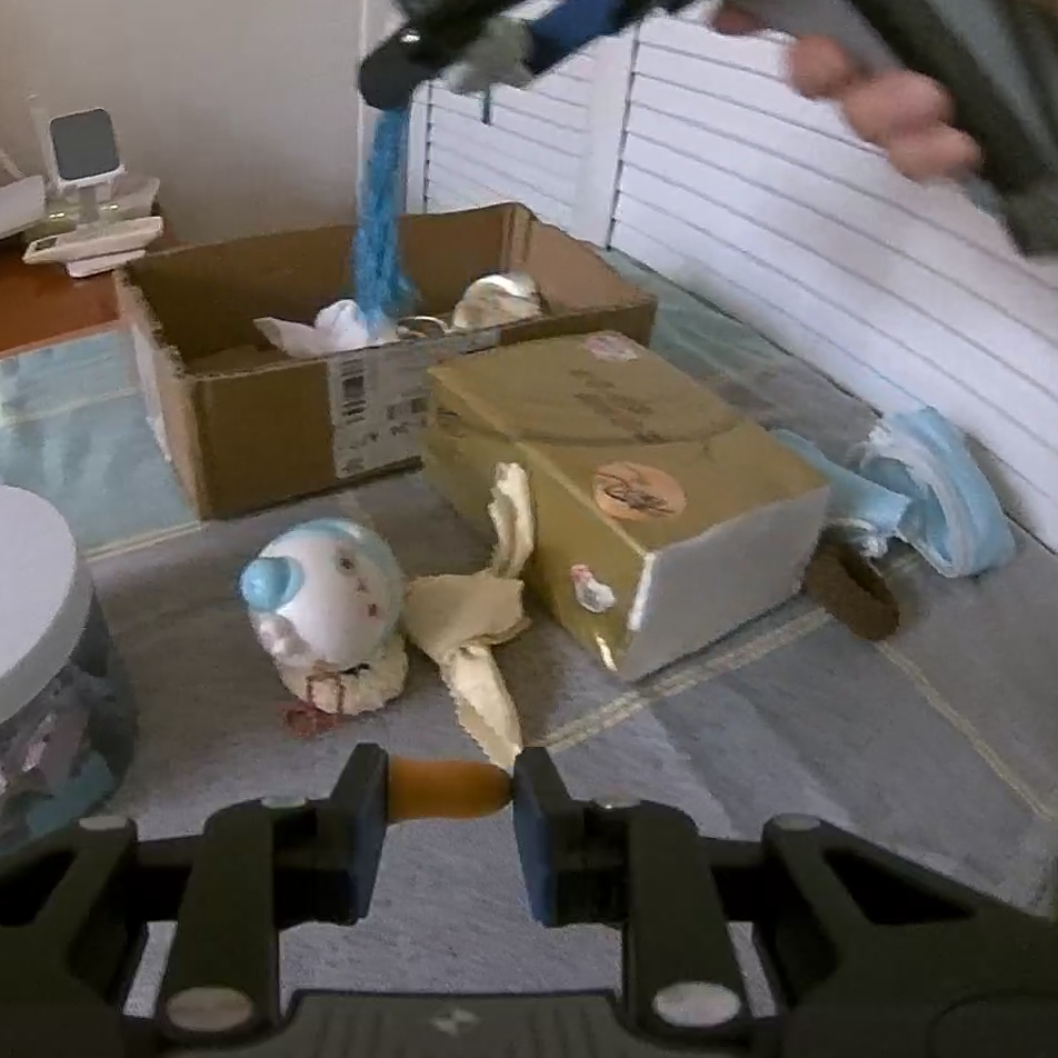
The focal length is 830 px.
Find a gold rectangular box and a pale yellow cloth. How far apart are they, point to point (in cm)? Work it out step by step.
Gold rectangular box: at (630, 490), depth ~ 25.6 cm
Pale yellow cloth: at (475, 635), depth ~ 26.8 cm
Difference in the image plane ~ 6.7 cm
Depth difference = 26.8 - 25.6 = 1.2 cm
Distance = sqrt(difference in the image plane**2 + depth difference**2) = sqrt(6.7**2 + 1.2**2) = 6.8 cm
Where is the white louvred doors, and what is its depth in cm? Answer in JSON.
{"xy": [964, 268], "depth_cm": 36.3}
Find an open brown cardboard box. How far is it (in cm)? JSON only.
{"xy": [352, 379], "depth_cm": 31.3}
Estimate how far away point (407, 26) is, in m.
0.172
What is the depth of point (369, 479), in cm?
35.5
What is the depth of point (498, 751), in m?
0.251
